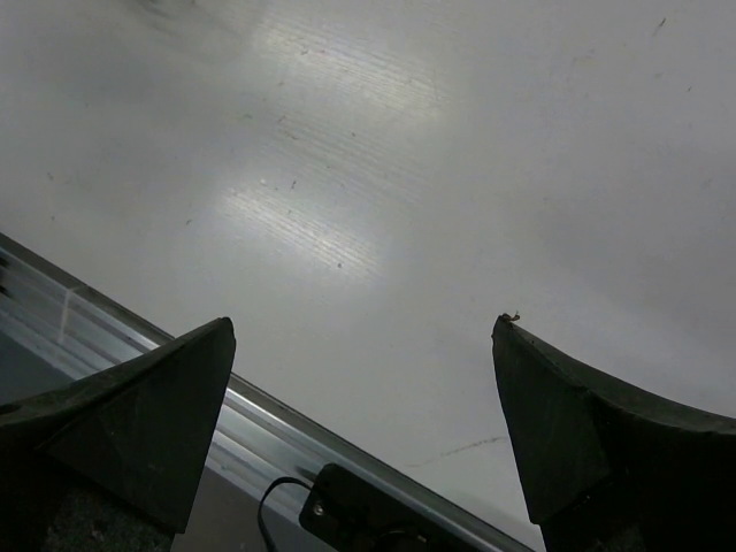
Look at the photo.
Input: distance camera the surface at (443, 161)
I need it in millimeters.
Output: 331 mm
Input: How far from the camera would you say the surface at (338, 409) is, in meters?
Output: 0.388 m
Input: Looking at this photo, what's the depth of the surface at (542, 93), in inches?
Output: 12.0 in
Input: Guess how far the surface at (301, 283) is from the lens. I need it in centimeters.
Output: 38.0 cm
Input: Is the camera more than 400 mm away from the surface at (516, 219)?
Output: No
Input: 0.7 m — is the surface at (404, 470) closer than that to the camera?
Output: Yes
